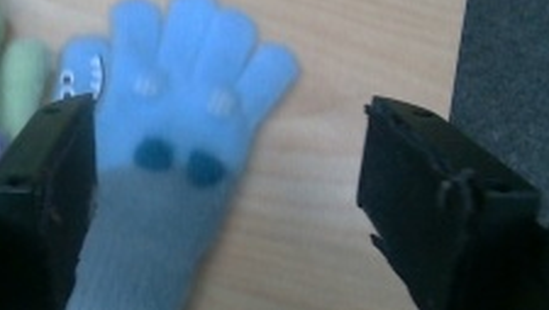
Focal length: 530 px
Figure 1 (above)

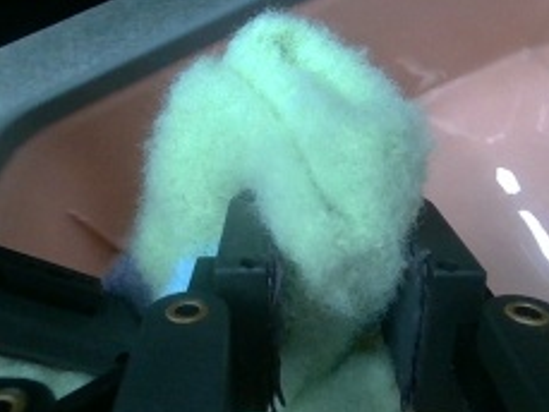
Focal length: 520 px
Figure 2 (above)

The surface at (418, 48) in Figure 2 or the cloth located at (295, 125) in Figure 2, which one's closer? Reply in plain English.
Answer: The cloth located at (295, 125) in Figure 2 is in front.
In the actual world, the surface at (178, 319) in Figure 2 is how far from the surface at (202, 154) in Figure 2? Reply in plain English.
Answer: My estimate is 0.03 m.
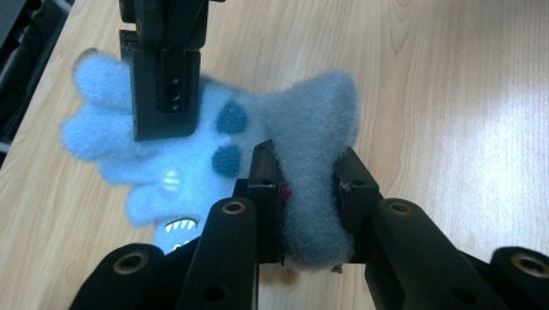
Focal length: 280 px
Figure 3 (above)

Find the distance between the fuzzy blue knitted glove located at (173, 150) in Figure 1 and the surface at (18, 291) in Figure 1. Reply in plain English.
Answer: About 0.12 m.
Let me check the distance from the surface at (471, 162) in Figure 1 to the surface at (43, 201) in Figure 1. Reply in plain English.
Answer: Approximately 0.06 m.
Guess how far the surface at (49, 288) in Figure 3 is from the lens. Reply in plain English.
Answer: 0.29 m from the camera.
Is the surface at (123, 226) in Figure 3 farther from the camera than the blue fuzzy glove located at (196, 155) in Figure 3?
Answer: yes
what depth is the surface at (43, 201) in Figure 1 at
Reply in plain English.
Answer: That's 0.07 m.
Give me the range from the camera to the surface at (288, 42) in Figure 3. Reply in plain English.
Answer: I'd estimate 0.27 m.
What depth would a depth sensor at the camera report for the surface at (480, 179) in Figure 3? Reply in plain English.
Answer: Its depth is about 0.19 m.
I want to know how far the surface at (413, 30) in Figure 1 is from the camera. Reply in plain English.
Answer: Somewhere near 0.23 m.
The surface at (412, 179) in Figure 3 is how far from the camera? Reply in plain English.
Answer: That's 0.20 m.
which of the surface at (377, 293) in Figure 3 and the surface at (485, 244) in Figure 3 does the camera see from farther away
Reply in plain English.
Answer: The surface at (485, 244) in Figure 3, I'd say.
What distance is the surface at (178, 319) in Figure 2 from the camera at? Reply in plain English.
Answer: That's 0.07 m.
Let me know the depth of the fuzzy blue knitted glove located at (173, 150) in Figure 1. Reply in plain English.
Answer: 0.19 m.
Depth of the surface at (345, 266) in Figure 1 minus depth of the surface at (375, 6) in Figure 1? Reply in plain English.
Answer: Looks like -0.04 m.
